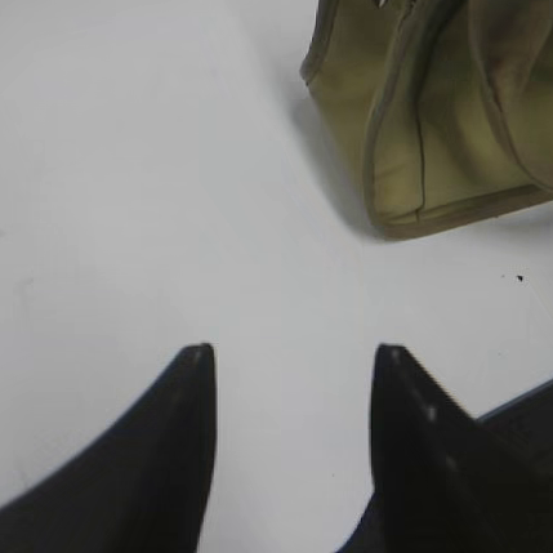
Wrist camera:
[INFO] the bag @ (x=449, y=102) offset left or right of the jaws (cm): 9.2 right
[INFO] wrist cam up-down from the gripper's centerline to the bag @ (x=449, y=102) (cm): 1.0 up
[INFO] depth of the bag @ (x=449, y=102) (cm): 36.3
